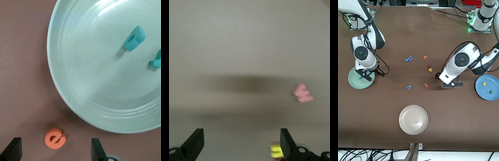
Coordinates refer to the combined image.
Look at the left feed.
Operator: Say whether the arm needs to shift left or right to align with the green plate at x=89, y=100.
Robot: The green plate at x=89, y=100? right.
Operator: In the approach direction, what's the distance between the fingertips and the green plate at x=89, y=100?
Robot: 0.027 m from the fingertips.
